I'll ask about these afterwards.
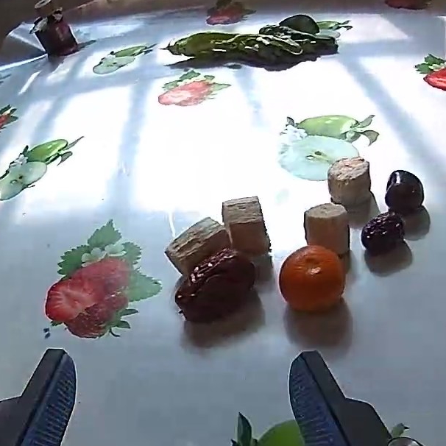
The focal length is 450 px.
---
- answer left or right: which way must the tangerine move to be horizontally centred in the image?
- left
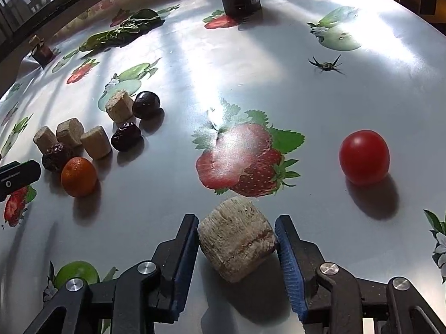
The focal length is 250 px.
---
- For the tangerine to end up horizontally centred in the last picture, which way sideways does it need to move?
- right
